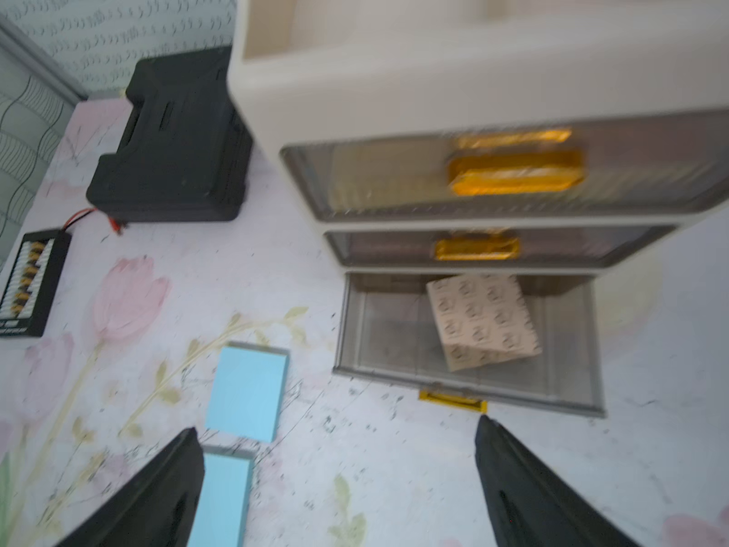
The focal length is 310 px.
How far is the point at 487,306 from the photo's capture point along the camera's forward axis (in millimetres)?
292

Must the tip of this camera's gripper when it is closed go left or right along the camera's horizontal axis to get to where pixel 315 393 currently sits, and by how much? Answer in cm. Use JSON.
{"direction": "left", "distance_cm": 4.2}

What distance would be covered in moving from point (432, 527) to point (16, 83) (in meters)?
0.83

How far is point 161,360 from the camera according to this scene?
0.34m

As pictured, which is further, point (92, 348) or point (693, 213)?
point (92, 348)

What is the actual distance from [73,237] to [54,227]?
4.7 cm

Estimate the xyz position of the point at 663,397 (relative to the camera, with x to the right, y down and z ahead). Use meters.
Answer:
(0.245, 0.096, 0.280)

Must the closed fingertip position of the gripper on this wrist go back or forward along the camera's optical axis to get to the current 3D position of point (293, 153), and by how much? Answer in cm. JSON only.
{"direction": "forward", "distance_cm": 3.7}

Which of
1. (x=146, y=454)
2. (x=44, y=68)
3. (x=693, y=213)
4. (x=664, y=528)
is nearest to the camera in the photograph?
(x=693, y=213)

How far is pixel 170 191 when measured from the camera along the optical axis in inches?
13.10

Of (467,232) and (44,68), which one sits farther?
(44,68)

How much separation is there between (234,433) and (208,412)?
0.117 ft

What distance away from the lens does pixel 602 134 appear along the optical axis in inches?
4.63

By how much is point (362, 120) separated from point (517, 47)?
4.9cm

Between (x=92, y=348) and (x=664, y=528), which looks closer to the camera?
(x=664, y=528)

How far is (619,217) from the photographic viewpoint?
164mm

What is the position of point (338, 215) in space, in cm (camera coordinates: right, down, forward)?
(-1.6, -3.2, 17.8)

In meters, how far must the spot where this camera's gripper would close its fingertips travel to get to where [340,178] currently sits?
0.11

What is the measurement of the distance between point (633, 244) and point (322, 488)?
0.971 ft

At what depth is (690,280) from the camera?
30.6cm

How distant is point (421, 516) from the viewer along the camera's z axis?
27.0cm

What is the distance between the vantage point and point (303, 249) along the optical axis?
362mm

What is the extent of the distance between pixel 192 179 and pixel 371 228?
26.2 centimetres

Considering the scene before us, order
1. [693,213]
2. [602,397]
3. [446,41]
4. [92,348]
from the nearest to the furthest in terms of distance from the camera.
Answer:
[446,41]
[693,213]
[602,397]
[92,348]

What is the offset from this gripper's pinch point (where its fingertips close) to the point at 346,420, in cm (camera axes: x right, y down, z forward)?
(-1.1, 8.4, 20.4)

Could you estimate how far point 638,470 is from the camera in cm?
26.7

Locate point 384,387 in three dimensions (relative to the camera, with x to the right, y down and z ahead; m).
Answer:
(0.018, 0.103, 0.305)
